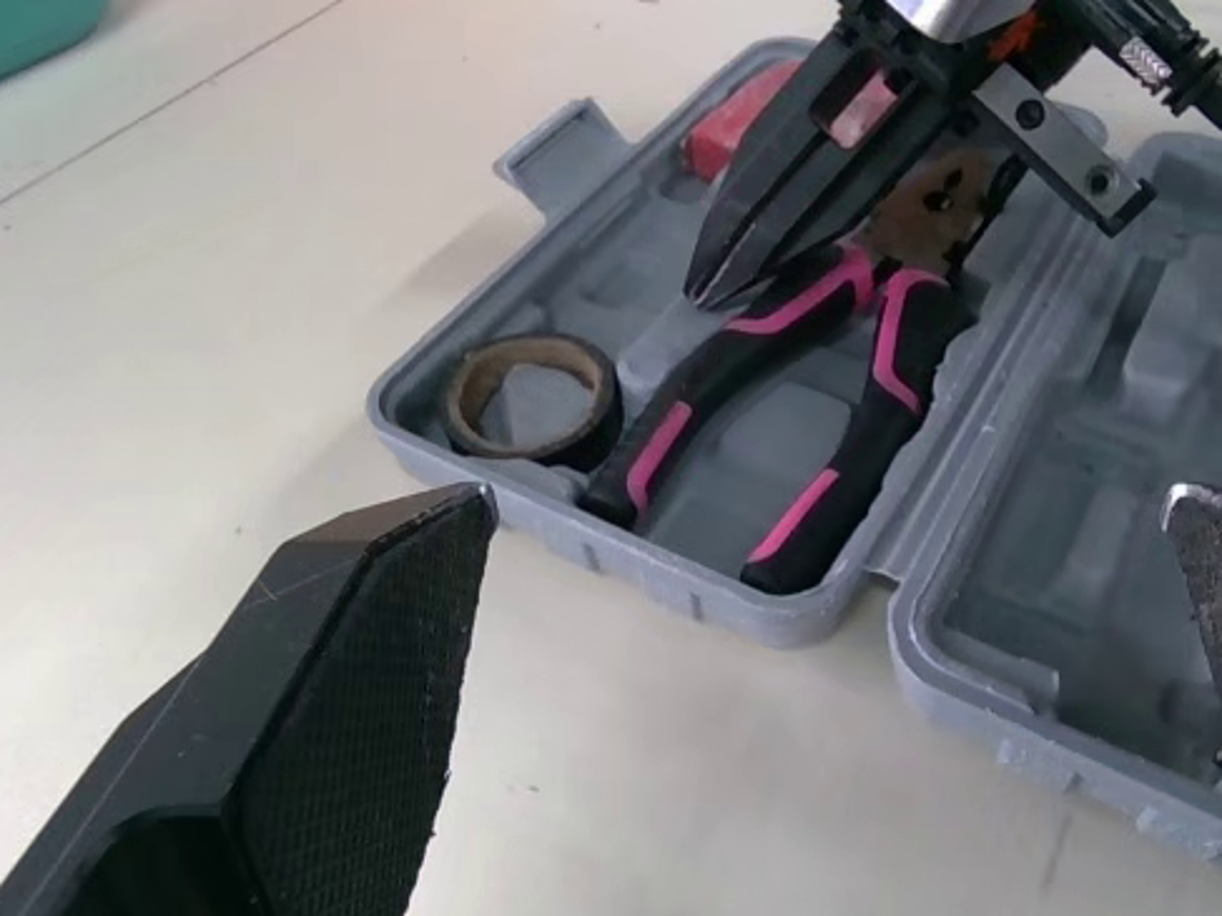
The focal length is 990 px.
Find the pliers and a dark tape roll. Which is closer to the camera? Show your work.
Pliers: pixel (904, 254), depth ≈ 25.8 cm
Dark tape roll: pixel (585, 442), depth ≈ 22.6 cm
Compare the depths: 22.6 < 25.8
Closer to the camera: dark tape roll
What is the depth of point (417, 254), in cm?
28.4
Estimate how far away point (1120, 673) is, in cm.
18.8
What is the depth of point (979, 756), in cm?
18.1
